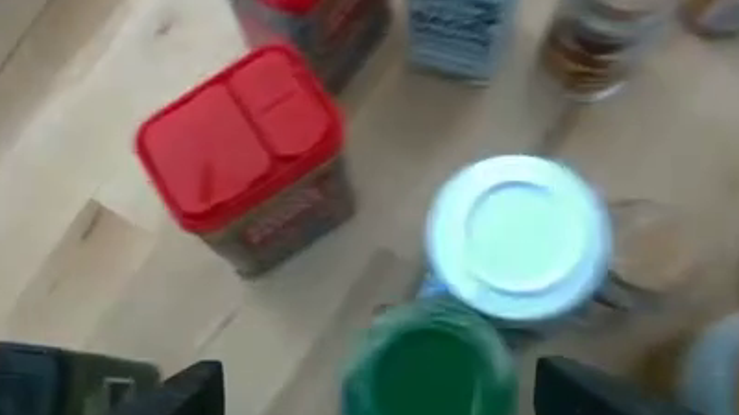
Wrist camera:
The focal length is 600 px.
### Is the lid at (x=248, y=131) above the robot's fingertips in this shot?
Yes.

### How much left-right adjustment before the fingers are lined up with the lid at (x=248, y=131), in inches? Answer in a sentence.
The lateral move that lines the hand up with the lid at (x=248, y=131) is 1.3 inches to the left.

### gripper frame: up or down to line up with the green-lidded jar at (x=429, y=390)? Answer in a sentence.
For pointing at the green-lidded jar at (x=429, y=390), the required vertical shift in the gripper's own frame is down.

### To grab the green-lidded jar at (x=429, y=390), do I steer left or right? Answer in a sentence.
Compared with the jaws, the green-lidded jar at (x=429, y=390) is off to the right.

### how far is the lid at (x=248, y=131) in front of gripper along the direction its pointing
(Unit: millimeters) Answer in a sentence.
Along the tool axis, the lid at (x=248, y=131) sits beyond the tool tip by 104 millimeters.

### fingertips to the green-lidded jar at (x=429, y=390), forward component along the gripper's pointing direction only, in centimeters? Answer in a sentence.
The forward distance from the fingertips along the gripper's axis to the green-lidded jar at (x=429, y=390) is 3.8 centimeters.

